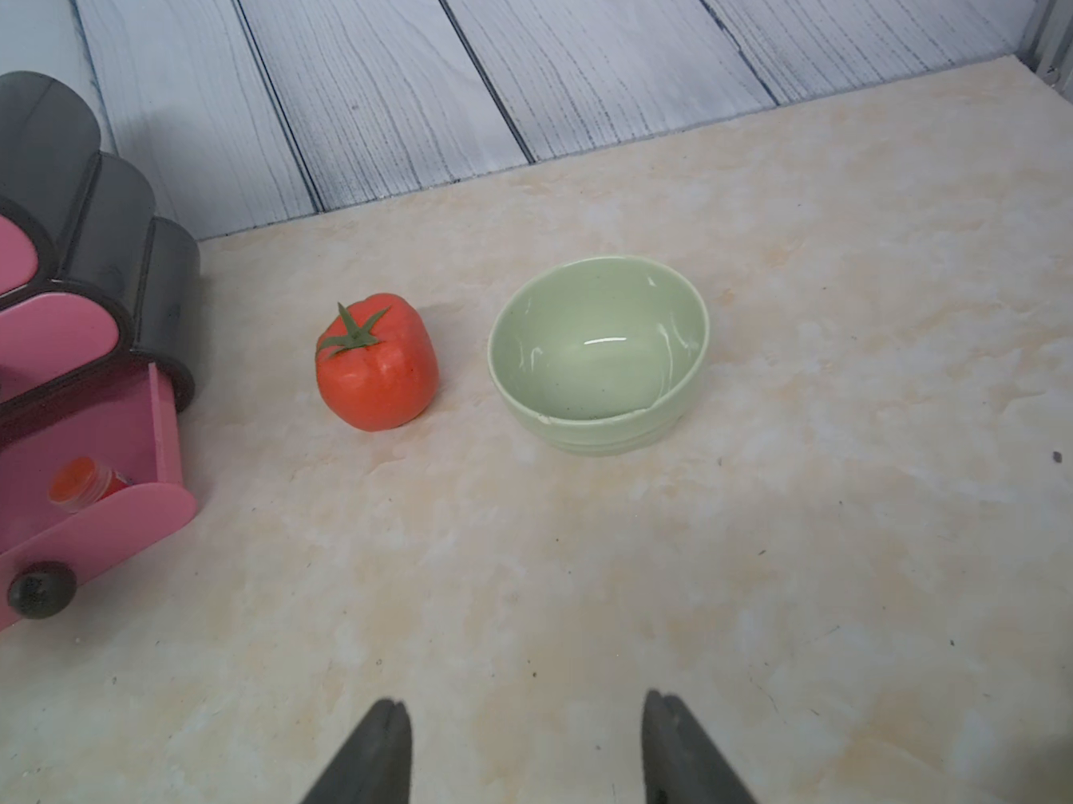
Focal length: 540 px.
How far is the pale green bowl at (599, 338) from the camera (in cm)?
29.9
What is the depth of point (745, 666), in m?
0.23
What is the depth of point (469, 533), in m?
0.30
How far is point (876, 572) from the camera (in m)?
0.24
